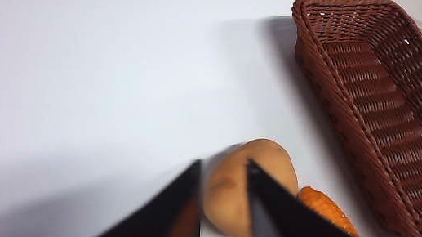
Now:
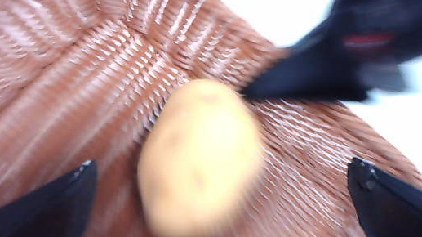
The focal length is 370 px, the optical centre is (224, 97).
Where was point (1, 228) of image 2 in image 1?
on the gripper
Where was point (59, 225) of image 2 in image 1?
on the gripper
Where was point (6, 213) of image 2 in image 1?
on the gripper
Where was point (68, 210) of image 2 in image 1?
on the gripper
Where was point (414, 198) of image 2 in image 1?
on the gripper
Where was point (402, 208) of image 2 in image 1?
on the gripper
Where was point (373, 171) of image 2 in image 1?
on the gripper
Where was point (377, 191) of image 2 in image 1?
on the gripper
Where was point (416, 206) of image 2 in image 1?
on the gripper
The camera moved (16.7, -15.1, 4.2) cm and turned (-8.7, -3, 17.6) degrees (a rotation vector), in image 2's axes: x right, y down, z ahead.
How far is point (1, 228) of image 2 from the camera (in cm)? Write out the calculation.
In image 1: it moves with the camera, so can't triangulate
Depth ≈ 6.9 cm
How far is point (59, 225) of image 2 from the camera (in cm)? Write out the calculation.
In image 1: it moves with the camera, so can't triangulate
Depth ≈ 8.6 cm
